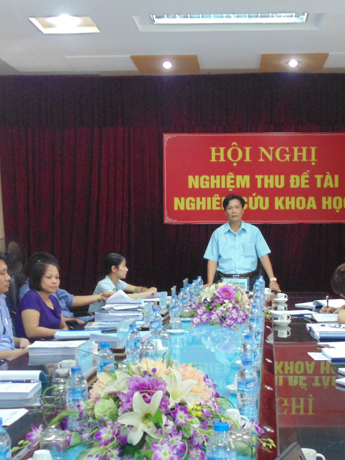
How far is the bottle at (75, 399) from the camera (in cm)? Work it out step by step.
Endpoints: (75, 366), (77, 432)
Actual size ~ 20.1 cm
Size in pixels = sqrt((77 - 75)**2 + (432 - 366)**2) = 66 px
Focal length ~ 780 px
Distance = focal length * actual size / size in pixels = 780 * 20.1 / 66 = 237.5 cm
